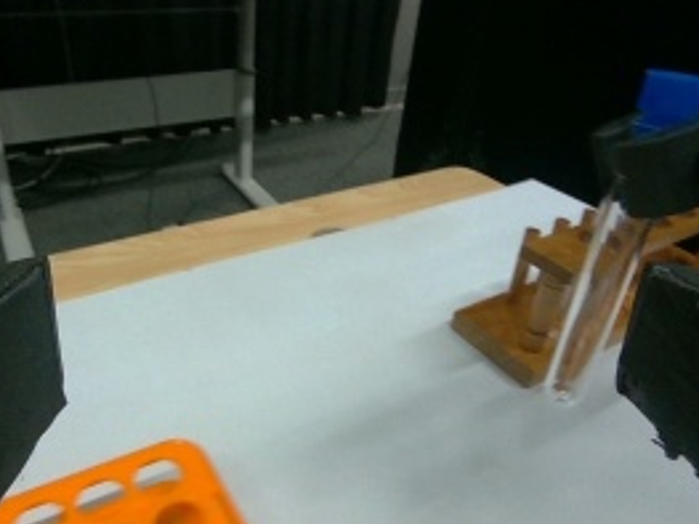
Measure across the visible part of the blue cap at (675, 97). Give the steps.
Real size ~ 1.5 cm
Endpoints: (672, 127), (678, 74)
Size in the image = sqrt((678 - 672)**2 + (127 - 74)**2) = 53 px
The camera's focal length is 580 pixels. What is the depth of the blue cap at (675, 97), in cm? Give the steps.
Distance from the camera = focal length * real size / size in the image = 580 * 1.5 / 53 = 16.4 cm
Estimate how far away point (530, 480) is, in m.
0.296
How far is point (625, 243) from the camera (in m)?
0.178
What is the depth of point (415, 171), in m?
1.632
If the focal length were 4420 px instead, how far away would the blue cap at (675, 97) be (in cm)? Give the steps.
Distance from the camera = focal length * real size / size in the image = 4420 * 1.5 / 53 = 125.1 cm
